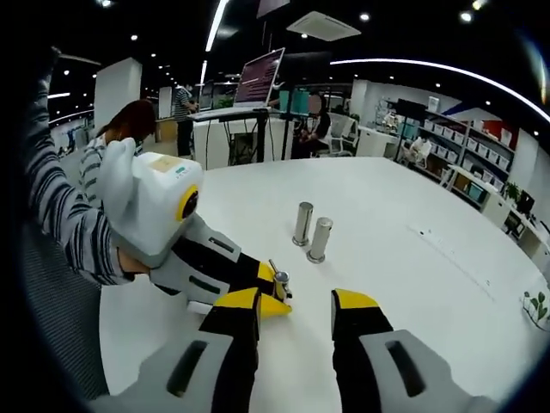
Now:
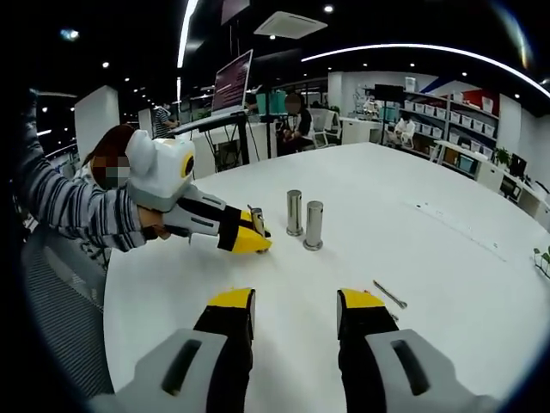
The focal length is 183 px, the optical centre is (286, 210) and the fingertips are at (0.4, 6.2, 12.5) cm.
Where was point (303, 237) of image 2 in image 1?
[308, 248]
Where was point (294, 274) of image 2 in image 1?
[294, 283]
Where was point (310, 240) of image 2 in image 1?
[314, 253]
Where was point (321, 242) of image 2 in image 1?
[324, 256]
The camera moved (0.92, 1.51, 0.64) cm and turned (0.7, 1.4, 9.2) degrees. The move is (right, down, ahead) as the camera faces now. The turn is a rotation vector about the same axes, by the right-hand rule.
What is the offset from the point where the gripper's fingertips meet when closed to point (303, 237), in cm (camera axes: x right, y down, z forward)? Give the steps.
Match in image 1: (308, 248)
Lens distortion: small
Corrected for the turn = (308, 248) rotated by (-0.7, -1.4, -9.2) degrees = (310, 247)
Shift in y = 247 - 237 = 10 px
Pixels from centre = 247 - 210 = 37 px
Depth = (focal length * move down - pixels from centre * move ahead) / shift = (183 * 1.51 - 37 * 0.64) / 10 = (276.33 - 23.68) / 10 = 252.65 / 10 = 25.3 cm
Right of the camera = (x - centre x) * depth / focal length = (303 - 286) * 25.3 / 183 = 2.4 cm
Down from the camera = (y - centre y) * depth / focal length = (237 - 210) * 25.3 / 183 = 3.7 cm
Offset = (right, down, depth) - fingertips = (2.4, 3.7, 25.3) - (0.4, 6.2, 12.5) = (2.0, -2.5, 12.8) cm
Would closing now pinch that exact spot? no
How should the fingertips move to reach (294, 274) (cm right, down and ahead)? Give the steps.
Match in image 1: (294, 283)
Lens distortion: too large to triangulate
Depth by eye: about 20.2 cm
Right of the camera: about 0.9 cm
Down from the camera: about 7.3 cm
Offset = (right, down, depth) - fingertips = (0.9, 7.3, 20.2) - (0.4, 6.2, 12.5) = (0.5, 1.1, 7.7) cm
Would closing now pinch that exact spot? no
